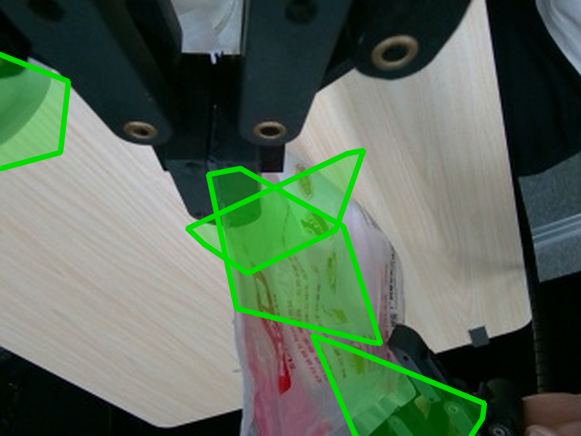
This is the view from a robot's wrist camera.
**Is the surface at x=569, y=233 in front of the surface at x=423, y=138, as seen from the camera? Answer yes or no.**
no

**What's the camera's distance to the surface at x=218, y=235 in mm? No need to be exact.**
It's about 375 mm away.

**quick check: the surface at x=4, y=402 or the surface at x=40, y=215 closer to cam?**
Should be the surface at x=40, y=215.

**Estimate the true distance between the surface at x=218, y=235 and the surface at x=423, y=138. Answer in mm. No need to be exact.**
Straight line: 199 mm.

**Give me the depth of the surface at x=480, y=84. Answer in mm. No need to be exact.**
About 299 mm.

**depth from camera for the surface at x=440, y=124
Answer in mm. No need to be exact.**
Looks like 318 mm.

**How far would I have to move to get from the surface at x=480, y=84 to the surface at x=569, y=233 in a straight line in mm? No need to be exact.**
Estimated: 1274 mm.

